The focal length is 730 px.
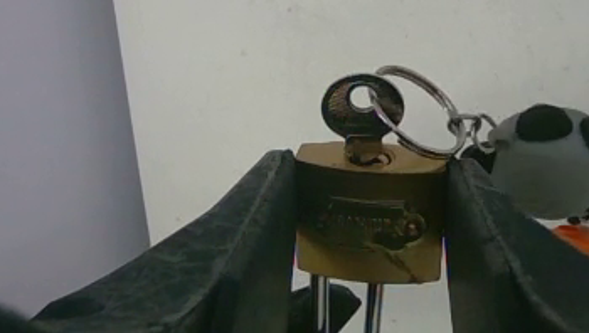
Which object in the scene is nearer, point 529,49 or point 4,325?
point 4,325

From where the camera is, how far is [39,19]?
73.8 cm

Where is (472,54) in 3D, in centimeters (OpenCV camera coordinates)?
(9.3, -5.8, 37.2)

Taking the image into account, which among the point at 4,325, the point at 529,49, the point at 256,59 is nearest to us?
the point at 4,325

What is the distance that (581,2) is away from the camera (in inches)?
12.30

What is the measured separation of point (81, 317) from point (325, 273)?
81 mm

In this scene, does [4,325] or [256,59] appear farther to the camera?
[256,59]

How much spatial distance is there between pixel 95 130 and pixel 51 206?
0.085 m

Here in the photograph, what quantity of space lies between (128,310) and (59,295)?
73.7 cm

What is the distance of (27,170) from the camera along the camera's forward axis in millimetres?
744

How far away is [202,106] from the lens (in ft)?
2.045

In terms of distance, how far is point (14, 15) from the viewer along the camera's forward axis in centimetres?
72.5

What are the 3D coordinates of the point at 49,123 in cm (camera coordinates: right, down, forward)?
(-23.8, -4.5, 75.2)

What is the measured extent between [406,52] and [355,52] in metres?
0.046

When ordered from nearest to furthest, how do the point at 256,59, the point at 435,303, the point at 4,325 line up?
the point at 4,325, the point at 435,303, the point at 256,59

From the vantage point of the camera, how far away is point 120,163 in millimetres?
796

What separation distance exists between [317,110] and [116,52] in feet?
1.189

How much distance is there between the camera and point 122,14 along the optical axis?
0.716 m

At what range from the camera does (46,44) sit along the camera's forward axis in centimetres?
74.5

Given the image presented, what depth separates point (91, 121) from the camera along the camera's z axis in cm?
77.5

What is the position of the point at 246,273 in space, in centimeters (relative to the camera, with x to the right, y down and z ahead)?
(-0.5, 1.3, 9.3)

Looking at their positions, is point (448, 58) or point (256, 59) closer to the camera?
point (448, 58)

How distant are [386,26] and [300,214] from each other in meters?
0.293
